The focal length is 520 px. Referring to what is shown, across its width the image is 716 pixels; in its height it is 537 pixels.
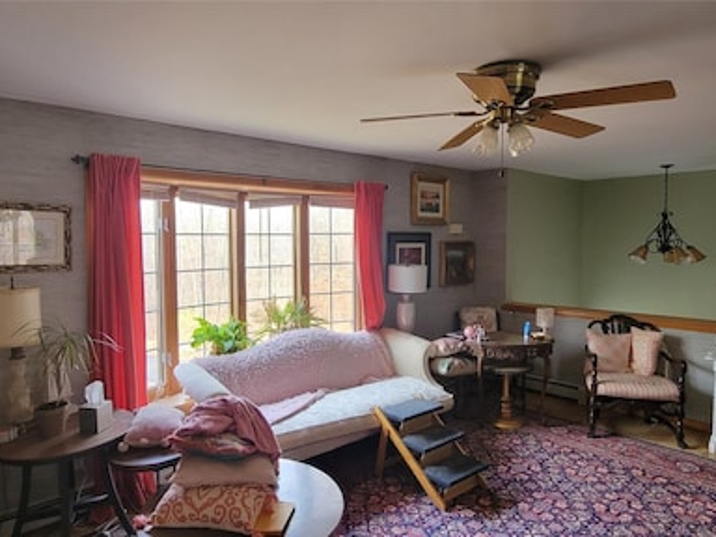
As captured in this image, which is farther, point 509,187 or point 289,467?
point 509,187

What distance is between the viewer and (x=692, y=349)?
4316mm

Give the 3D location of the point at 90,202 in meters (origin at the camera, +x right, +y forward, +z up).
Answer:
(-1.53, 2.95, 0.38)

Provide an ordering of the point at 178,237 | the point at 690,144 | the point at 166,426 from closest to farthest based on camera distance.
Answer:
1. the point at 166,426
2. the point at 178,237
3. the point at 690,144

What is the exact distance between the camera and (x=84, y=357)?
2.93 metres

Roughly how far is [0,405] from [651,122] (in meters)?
4.15

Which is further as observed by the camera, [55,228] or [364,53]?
[55,228]

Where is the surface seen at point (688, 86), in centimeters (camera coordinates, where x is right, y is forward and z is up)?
(160, 261, 88)

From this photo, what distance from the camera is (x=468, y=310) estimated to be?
5.21 m

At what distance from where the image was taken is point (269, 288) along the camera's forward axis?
4.11 metres

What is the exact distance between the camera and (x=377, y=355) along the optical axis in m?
4.32

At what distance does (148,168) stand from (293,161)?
46.9 inches

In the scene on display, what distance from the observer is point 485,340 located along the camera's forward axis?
4484mm

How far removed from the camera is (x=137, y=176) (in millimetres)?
3098

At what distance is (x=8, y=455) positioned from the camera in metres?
2.27

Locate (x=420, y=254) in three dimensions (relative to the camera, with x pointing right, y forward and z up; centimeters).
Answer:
(60, 508, 13)

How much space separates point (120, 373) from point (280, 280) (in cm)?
148

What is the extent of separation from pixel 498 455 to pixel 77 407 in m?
2.76

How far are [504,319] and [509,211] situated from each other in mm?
1126

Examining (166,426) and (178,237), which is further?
(178,237)

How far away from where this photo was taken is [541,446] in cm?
394

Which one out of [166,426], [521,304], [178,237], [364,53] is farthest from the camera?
[521,304]

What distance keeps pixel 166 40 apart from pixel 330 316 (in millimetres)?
3017
